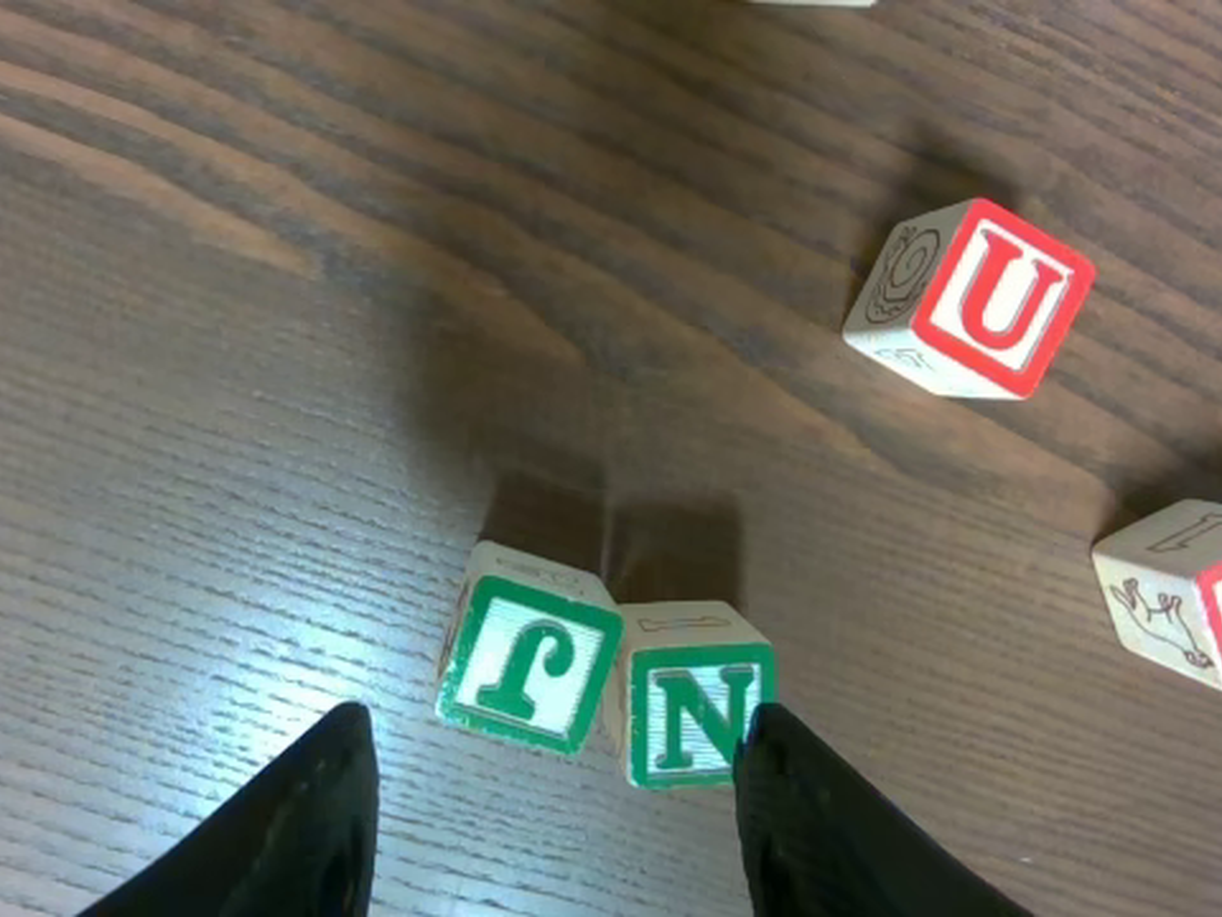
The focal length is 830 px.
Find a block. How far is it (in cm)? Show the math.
Location: (978, 289)
Edges: (882, 253), (1058, 351)
Apparent size = sqrt((1058 - 882)**2 + (351 - 253)**2) = 201 px
Physical size ~ 4.0 cm
Depth = focal length * physical size / apparent size = 830 * 4.0 / 201 = 16.5 cm
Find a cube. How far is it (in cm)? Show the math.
Location: (530, 648)
Edges: (452, 628), (609, 672)
Apparent size = sqrt((609 - 452)**2 + (672 - 628)**2) = 163 px
Physical size ~ 3.1 cm
Depth = focal length * physical size / apparent size = 830 * 3.1 / 163 = 15.8 cm
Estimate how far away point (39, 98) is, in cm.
16.6
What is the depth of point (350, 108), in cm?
17.3
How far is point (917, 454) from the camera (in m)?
0.194
